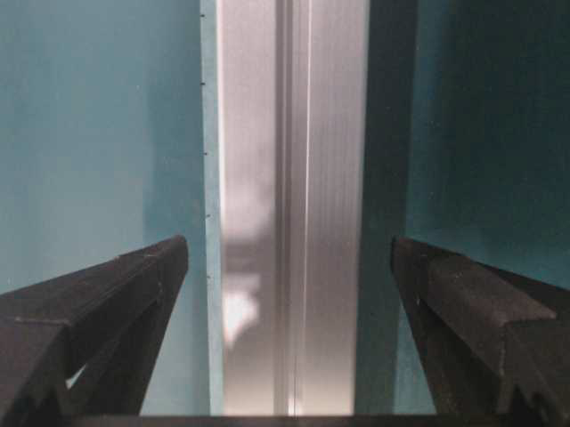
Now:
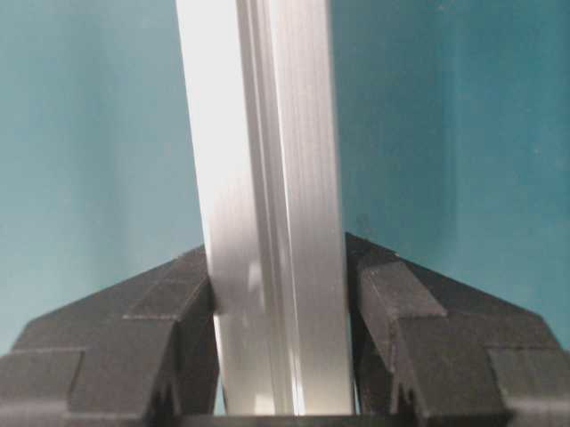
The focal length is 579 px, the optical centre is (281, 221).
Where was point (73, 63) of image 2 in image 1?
out of view
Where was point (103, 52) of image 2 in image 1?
[32, 47]
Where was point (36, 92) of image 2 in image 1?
out of view
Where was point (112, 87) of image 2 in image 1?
[44, 103]
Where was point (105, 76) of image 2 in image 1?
[34, 84]
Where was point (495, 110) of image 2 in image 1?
out of view
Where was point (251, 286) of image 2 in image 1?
moved
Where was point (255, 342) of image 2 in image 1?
moved
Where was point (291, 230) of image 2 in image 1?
moved
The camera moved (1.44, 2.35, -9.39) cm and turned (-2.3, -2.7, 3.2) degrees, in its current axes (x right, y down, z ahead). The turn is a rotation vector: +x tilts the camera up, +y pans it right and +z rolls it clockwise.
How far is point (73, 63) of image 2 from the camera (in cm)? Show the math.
Match in image 1: out of view, so can't triangulate
Estimated depth ≈ 25.4 cm
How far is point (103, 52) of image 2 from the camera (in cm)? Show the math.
Match in image 1: (32, 47)
Lens distortion: small
Corrected for the turn = (32, 47) rotated by (2.3, 2.7, -3.2) degrees = (51, 38)
Disparity in x = 51 - 103 = -52 px
Pixels from centre = 51 - 281 = -230 px
Depth = (focal length · move right - pixels from centre · move ahead) / disparity = (579 · 1.44 - (-230) · (-9.39)) / (-52) = (833.76 - 2159.7) / (-52) = -1325.94 / (-52) = 25.5 cm
